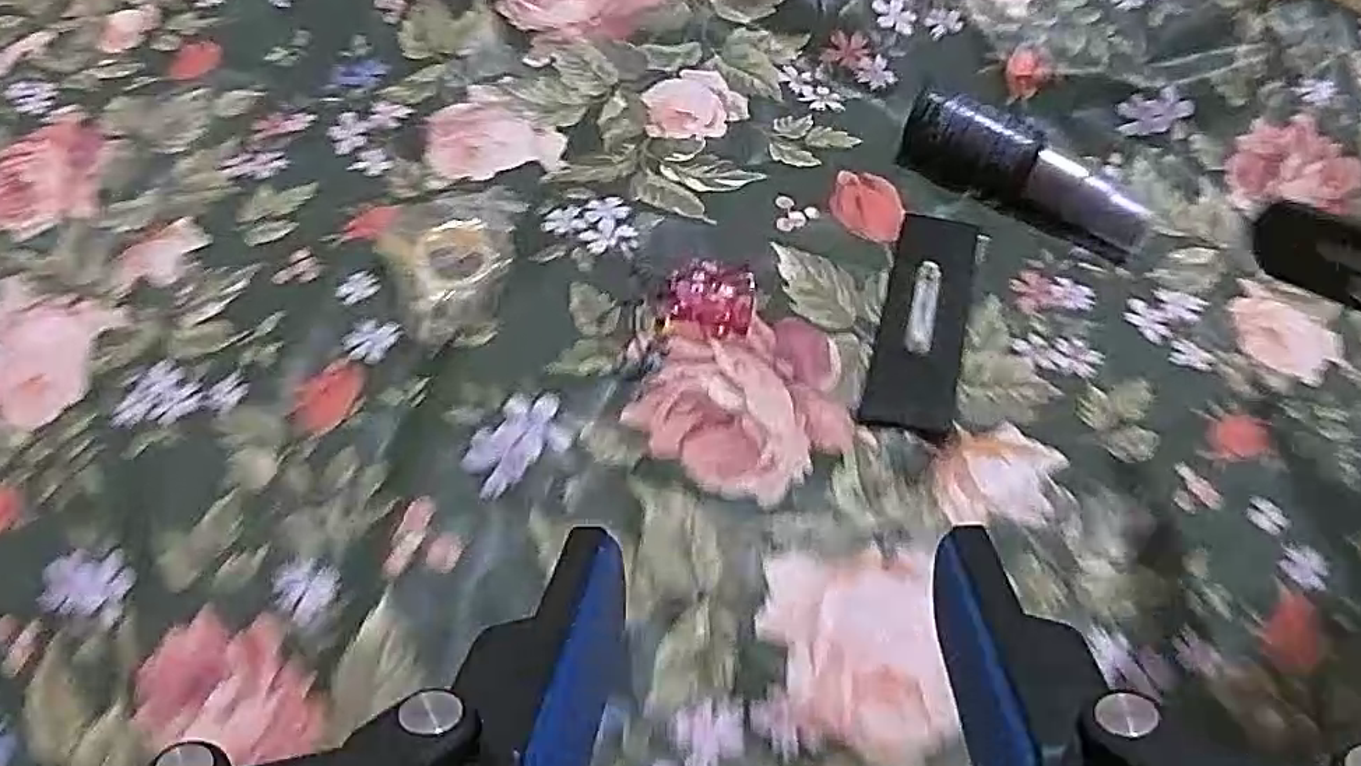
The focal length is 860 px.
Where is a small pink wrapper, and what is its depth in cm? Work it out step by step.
Location: (707, 298)
Endpoints: (668, 290), (755, 308)
Span in pixels = √((755 − 668)² + (308 − 290)²) = 89 px
Actual span ≈ 2.4 cm
Distance from the camera = focal length × actual span / span in pixels = 860 × 2.4 / 89 = 23.2 cm
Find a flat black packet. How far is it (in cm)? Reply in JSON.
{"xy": [922, 344], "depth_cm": 22.6}
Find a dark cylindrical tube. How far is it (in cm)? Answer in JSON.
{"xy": [1017, 169], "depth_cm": 25.4}
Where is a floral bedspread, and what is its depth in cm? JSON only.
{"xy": [220, 215], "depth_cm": 23.6}
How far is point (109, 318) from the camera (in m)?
0.209
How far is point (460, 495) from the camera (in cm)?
19.2
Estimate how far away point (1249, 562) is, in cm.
20.2
